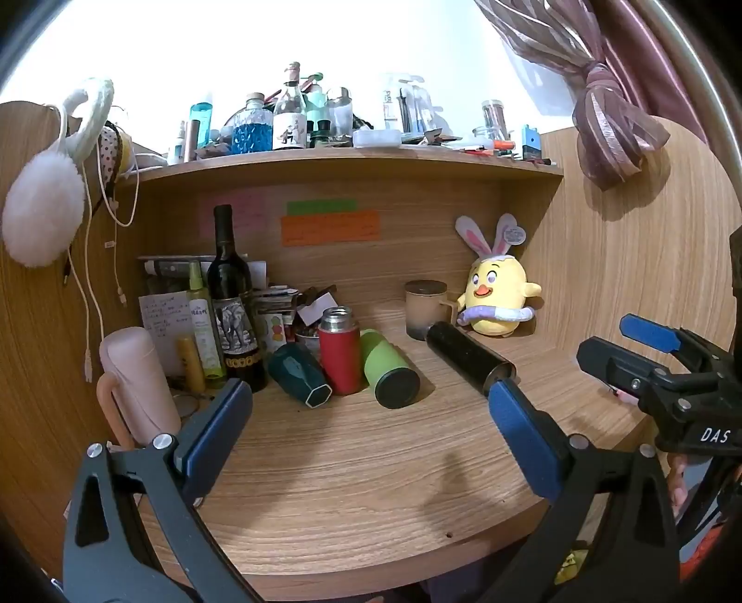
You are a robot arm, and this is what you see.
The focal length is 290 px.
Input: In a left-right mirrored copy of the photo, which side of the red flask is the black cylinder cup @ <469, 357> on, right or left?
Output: left
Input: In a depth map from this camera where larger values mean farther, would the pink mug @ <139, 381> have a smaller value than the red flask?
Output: yes
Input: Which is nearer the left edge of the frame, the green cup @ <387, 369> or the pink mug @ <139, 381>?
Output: the pink mug
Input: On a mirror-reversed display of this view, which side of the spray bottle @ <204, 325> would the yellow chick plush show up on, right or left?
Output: left
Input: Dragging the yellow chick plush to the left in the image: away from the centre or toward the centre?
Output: toward the centre
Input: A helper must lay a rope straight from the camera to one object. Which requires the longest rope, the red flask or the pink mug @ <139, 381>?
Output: the red flask
